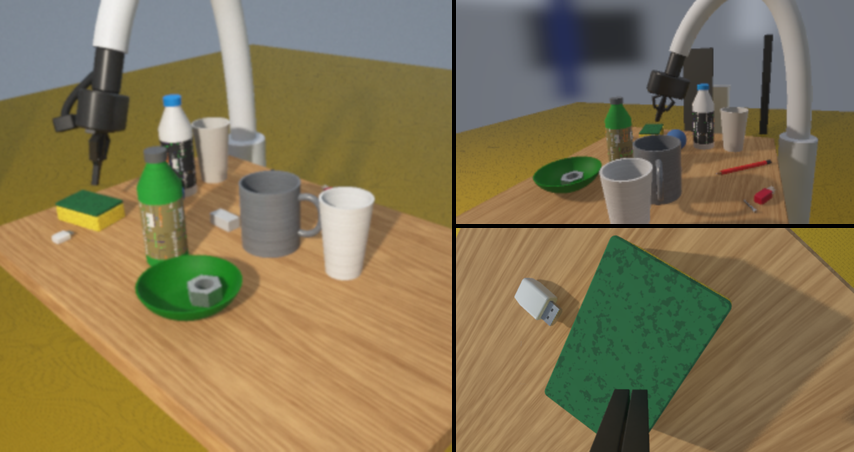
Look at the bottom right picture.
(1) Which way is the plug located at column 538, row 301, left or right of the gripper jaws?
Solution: left
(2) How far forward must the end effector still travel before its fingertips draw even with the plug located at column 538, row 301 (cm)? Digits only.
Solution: 7.1
